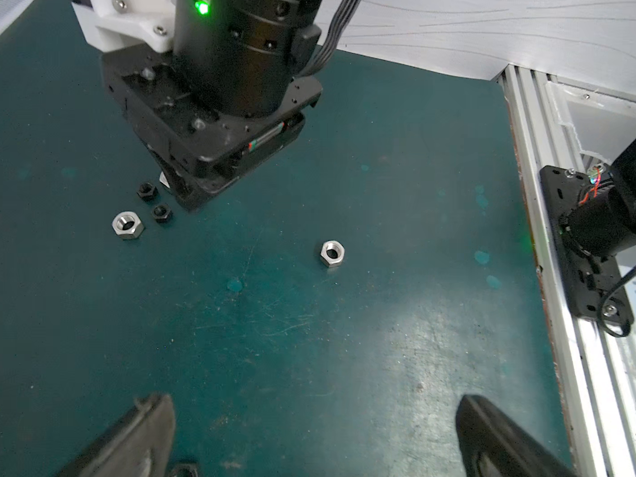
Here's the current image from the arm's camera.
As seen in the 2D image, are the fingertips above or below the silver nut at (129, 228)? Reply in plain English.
The fingertips appear below the silver nut at (129, 228) in the 2D image.
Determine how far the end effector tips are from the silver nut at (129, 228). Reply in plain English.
Straight-line range from the fingertips to the silver nut at (129, 228): 28.8 centimeters.
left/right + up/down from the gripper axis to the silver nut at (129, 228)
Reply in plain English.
The in-plane displacement from the gripper axis to the silver nut at (129, 228) amounts to 18.7 centimeters left and 3.9 centimeters down.
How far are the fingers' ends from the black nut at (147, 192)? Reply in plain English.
The separation between the fingertips and the black nut at (147, 192) measures 30.6 centimeters.
